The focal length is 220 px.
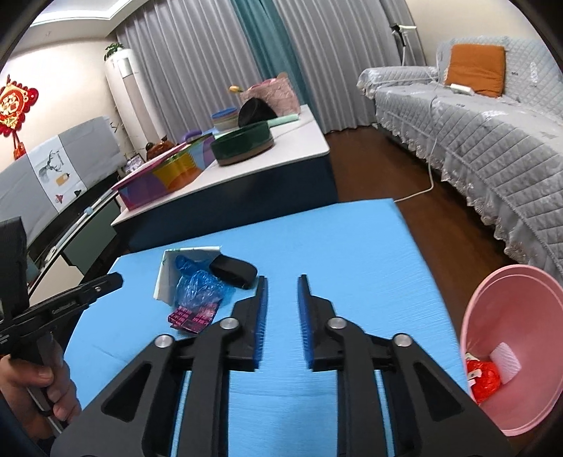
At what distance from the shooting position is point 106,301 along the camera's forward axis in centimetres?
35.6

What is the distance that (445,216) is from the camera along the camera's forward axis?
671 millimetres

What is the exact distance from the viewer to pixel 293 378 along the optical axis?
0.564 ft

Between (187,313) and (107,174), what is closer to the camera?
(187,313)

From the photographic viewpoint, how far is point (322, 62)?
1.56m

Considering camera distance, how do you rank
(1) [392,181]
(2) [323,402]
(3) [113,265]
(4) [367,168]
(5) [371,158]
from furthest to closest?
(5) [371,158], (4) [367,168], (1) [392,181], (3) [113,265], (2) [323,402]

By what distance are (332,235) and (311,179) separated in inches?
4.15

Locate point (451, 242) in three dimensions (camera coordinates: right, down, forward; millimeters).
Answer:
(585, 38, 576)

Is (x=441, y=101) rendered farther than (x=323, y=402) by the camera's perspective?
Yes

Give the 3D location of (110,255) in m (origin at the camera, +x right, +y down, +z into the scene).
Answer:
(-1.265, 0.184, 1.227)

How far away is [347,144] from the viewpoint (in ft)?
5.30

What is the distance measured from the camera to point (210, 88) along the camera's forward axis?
1.76 m

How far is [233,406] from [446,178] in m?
0.96

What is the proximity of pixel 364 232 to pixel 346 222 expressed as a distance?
0.04 m

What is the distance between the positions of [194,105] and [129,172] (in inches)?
39.29

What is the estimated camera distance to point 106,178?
1266 mm

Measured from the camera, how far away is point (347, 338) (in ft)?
0.23
